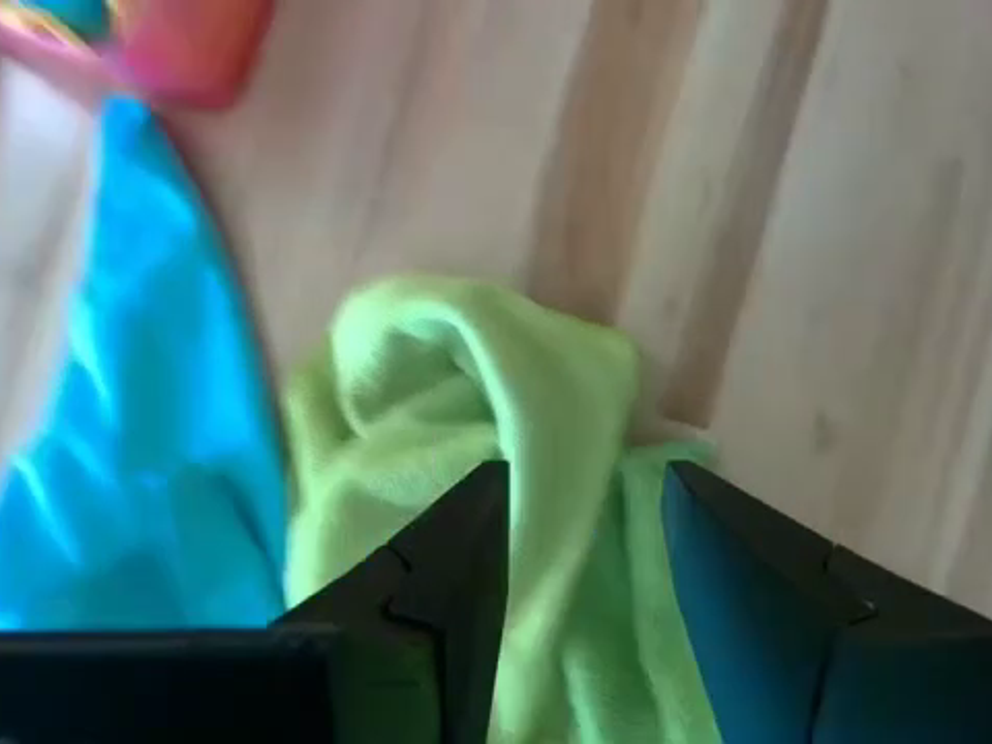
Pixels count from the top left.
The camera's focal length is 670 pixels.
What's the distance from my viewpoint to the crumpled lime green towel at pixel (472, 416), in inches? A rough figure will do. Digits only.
9
